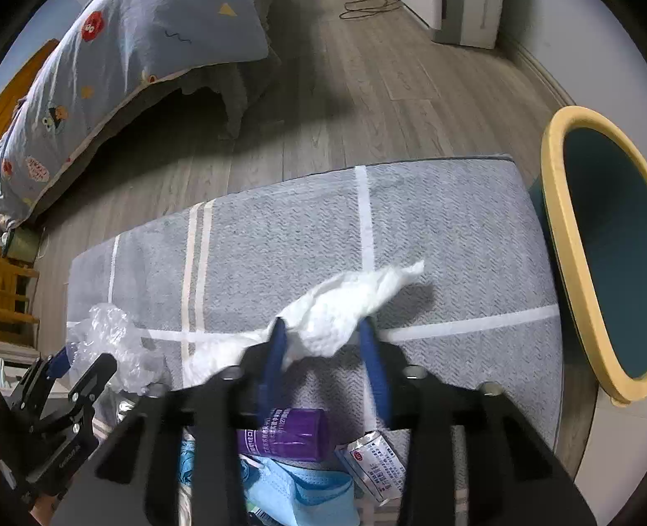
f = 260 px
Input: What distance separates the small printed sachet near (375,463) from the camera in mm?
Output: About 109 mm from the camera.
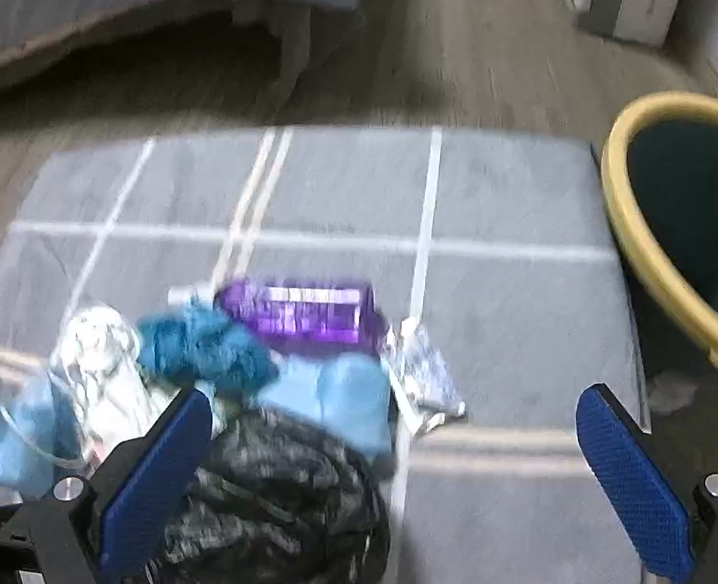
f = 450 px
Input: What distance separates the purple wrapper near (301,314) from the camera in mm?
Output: About 241 mm from the camera.
